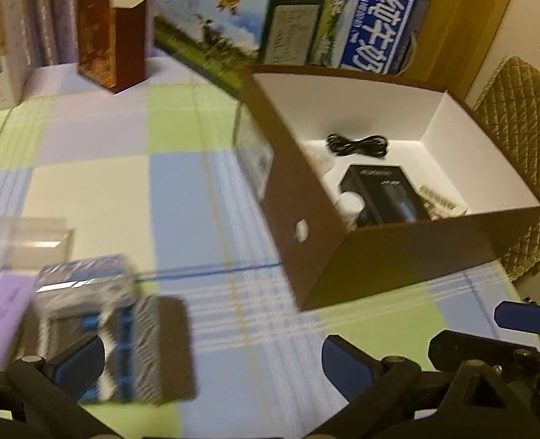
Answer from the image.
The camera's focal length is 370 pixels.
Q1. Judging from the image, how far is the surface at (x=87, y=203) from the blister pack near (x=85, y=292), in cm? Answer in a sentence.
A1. The segment joining the surface at (x=87, y=203) and the blister pack near (x=85, y=292) has a length of 13.4 centimetres.

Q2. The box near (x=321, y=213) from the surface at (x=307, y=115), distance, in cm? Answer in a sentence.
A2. The vector from the box near (x=321, y=213) to the surface at (x=307, y=115) has a length of 23.8 centimetres.

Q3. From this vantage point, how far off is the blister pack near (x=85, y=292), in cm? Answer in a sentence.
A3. Seen from the camera, the blister pack near (x=85, y=292) lies at a depth of 26.5 centimetres.

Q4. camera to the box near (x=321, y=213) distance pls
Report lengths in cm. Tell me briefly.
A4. The depth of the box near (x=321, y=213) is 28.1 centimetres.

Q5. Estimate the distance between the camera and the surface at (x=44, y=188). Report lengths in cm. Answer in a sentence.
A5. From the viewpoint of this photo, the surface at (x=44, y=188) is 36.1 centimetres away.

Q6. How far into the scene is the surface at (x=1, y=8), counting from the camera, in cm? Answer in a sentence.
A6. The surface at (x=1, y=8) lies at roughly 32.5 centimetres from the camera.

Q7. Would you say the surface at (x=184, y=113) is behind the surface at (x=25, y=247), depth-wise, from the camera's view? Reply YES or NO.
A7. YES

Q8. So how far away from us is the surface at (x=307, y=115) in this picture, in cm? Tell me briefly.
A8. The depth at the surface at (x=307, y=115) is 47.7 centimetres.

